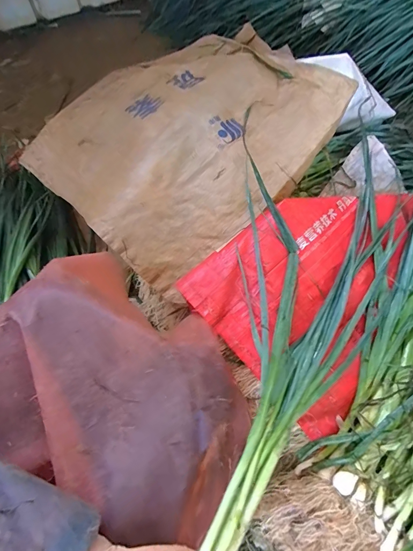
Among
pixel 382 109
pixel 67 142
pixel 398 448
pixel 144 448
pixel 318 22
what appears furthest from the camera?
pixel 318 22

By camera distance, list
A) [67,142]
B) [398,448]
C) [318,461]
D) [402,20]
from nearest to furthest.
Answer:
[398,448] → [318,461] → [67,142] → [402,20]

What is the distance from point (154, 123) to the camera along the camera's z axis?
2.109ft

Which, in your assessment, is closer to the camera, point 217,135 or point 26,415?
point 26,415

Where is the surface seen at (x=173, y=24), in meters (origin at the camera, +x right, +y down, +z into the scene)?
(-0.131, -0.994, 1.348)

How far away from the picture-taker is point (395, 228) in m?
0.586

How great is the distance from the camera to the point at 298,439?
0.500 meters

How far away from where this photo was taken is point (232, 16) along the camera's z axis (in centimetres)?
125.9

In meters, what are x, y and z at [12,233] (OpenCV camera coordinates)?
(-0.428, -0.091, 0.748)

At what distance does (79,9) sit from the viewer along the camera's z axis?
54.29 inches

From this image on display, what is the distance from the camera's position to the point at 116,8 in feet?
4.688

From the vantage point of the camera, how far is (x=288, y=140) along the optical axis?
2.038 feet

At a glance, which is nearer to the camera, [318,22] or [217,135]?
[217,135]

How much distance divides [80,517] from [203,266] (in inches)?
14.22

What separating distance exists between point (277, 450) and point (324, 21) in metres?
1.308

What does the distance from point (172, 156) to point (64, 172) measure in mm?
267

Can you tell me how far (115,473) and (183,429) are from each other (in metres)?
0.077

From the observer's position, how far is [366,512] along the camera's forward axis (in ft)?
1.401

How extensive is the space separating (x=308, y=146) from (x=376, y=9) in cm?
77.6

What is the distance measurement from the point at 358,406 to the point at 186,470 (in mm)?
271

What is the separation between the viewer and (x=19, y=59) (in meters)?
1.257

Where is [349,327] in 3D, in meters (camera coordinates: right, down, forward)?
(0.209, 0.075, 0.495)

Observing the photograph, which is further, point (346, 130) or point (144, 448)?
point (346, 130)
